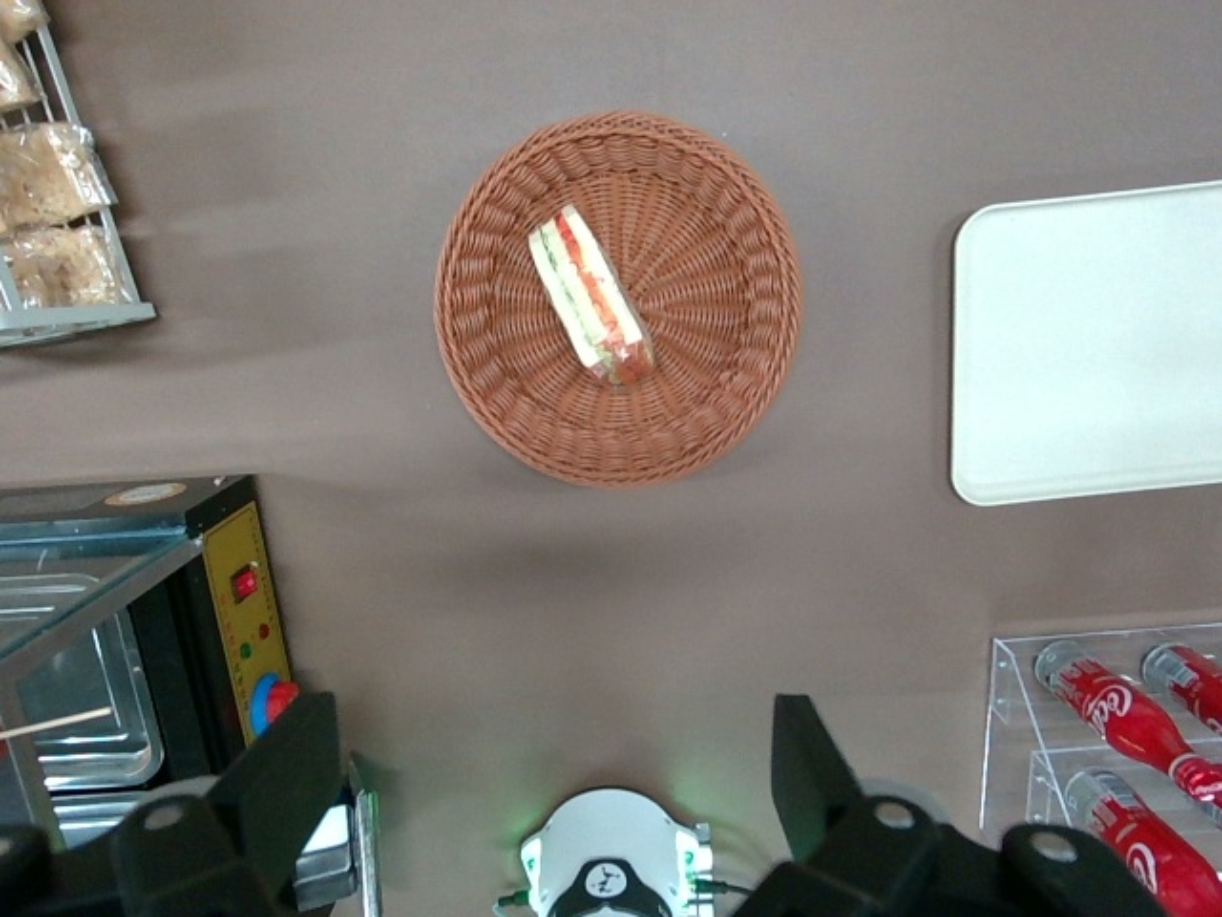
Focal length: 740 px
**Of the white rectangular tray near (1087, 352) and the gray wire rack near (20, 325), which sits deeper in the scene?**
the white rectangular tray

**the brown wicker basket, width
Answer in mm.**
288 millimeters

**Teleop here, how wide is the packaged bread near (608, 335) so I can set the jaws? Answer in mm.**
51 millimeters

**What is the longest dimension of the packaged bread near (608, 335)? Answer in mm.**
141 millimeters

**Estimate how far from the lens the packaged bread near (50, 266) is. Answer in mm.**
583 millimeters

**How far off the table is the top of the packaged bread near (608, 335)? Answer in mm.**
130 millimeters

